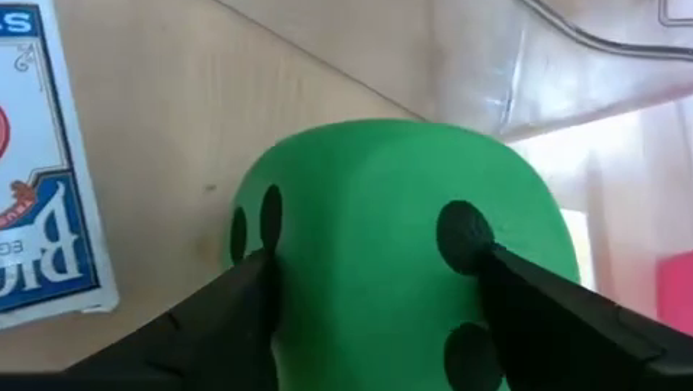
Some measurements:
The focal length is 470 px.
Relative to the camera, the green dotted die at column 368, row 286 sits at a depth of 91 millimetres.
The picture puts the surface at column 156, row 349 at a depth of 62 millimetres.
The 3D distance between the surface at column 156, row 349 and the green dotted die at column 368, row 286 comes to 42 millimetres.
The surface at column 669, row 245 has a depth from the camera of 273 millimetres.
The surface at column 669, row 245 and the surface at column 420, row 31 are 195 millimetres apart.
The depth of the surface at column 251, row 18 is 179 millimetres.
